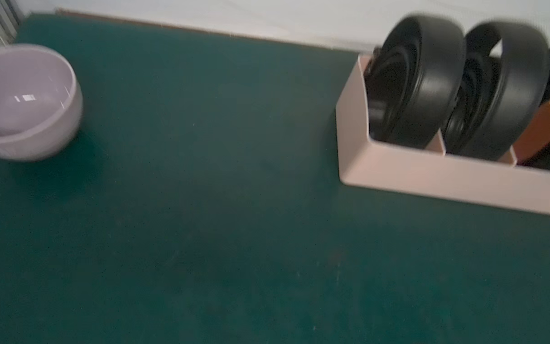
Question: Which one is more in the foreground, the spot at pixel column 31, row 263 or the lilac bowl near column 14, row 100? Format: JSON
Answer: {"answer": "spot at pixel column 31, row 263"}

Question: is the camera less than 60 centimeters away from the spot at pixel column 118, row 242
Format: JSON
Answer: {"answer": true}

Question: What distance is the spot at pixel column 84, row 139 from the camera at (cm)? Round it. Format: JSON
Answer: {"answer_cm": 33}

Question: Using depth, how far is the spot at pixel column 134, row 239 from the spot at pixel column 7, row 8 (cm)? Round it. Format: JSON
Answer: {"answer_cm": 39}

